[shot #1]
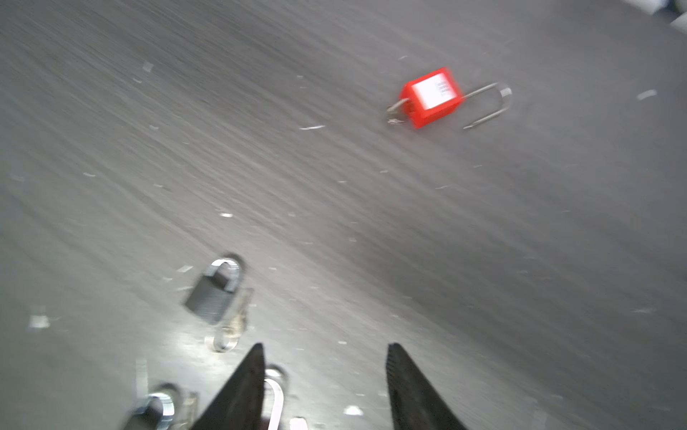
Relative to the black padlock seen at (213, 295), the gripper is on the right.
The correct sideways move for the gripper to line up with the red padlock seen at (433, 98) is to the right.
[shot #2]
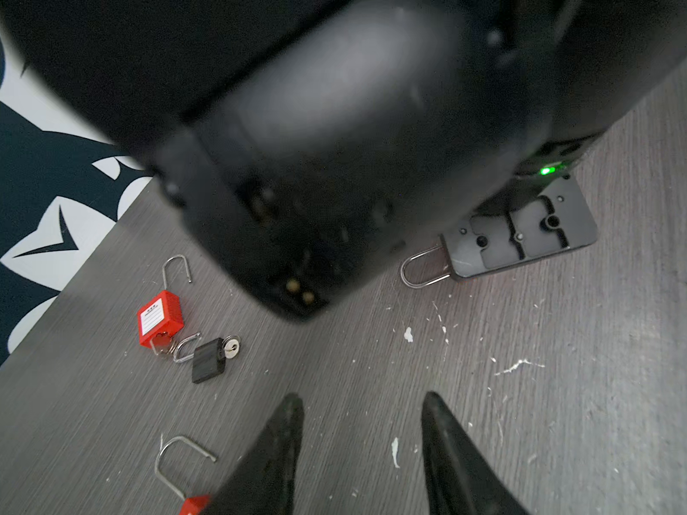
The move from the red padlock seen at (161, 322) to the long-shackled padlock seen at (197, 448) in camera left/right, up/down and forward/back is 2.8 inches right, 3.3 inches down and 2.3 inches back.
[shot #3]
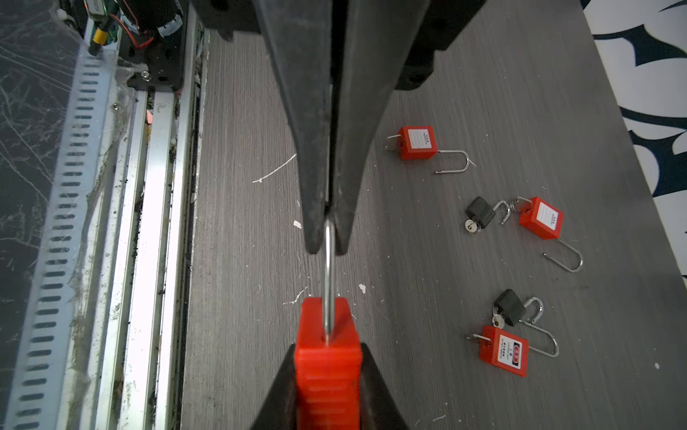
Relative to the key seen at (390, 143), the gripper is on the left.
